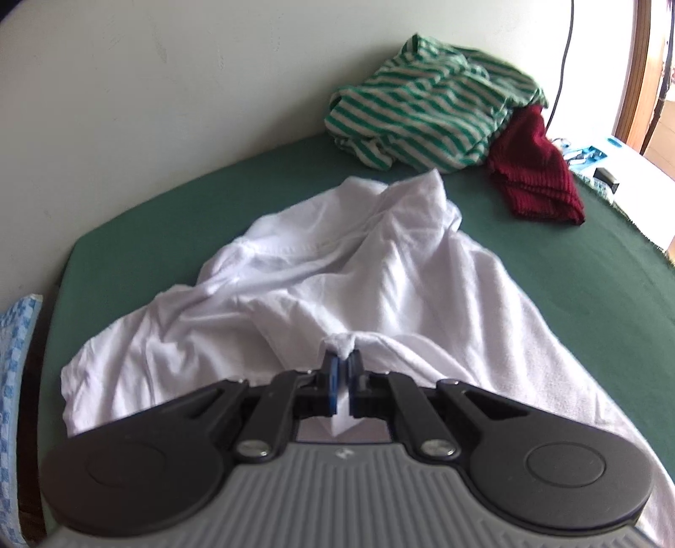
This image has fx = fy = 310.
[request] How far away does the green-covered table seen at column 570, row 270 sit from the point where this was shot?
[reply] 26.1cm
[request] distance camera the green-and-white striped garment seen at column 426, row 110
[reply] 35.3cm
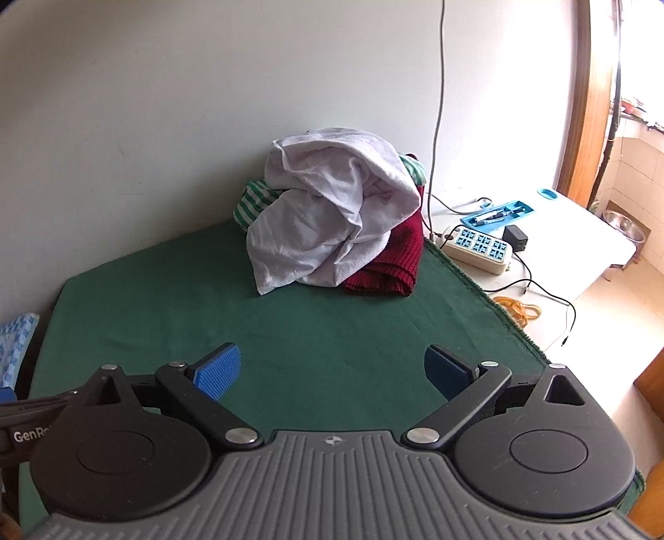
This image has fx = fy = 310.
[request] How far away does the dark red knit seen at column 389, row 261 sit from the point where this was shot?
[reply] 43.1cm
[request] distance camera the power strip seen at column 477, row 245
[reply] 63.0cm
